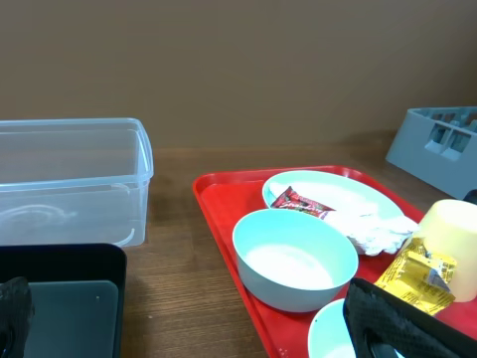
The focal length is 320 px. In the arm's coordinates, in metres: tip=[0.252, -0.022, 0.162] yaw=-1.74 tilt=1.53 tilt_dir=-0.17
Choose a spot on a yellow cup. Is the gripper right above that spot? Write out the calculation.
Yellow cup: at (461, 232)
Where the gripper would land: below the image
Gap right in the image ≈ 0.260 m
Gap up in the image ≈ 0.175 m
Image right, in the arm's axes = (cos(yaw), sin(yaw)) = (cos(-1.74), sin(-1.74)) = (-0.168, -0.986)
Image up, in the arm's axes = (-sin(yaw), cos(yaw)) = (0.986, -0.168)
Move = gap right * image right + gap up * image up = 0.260 * (-0.168, -0.986) + 0.175 * (0.986, -0.168) = (0.129, -0.286) m
Target = tip + move = (0.252, -0.022) + (0.129, -0.286) = (0.381, -0.308) m
Length of the move = sqrt(0.129^2 + (-0.286)^2) = 0.314 m
Lined up (within 0.02 m)? 0.314 >= 0.02, so no
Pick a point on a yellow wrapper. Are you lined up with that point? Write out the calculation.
Yellow wrapper: at (416, 276)
Where the gripper would land: below the image
Gap right in the image ≈ 0.224 m
Gap up in the image ≈ 0.159 m
Image right, in the arm's axes = (cos(yaw), sin(yaw)) = (cos(-1.74), sin(-1.74)) = (-0.168, -0.986)
Image up, in the arm's axes = (-sin(yaw), cos(yaw)) = (0.986, -0.168)
Move = gap right * image right + gap up * image up = 0.224 * (-0.168, -0.986) + 0.159 * (0.986, -0.168) = (0.119, -0.248) m
Target = tip + move = (0.252, -0.022) + (0.119, -0.248) = (0.371, -0.270) m
Length of the move = sqrt(0.119^2 + (-0.248)^2) = 0.275 m
Lined up (within 0.02 m)? 0.275 >= 0.02, so no
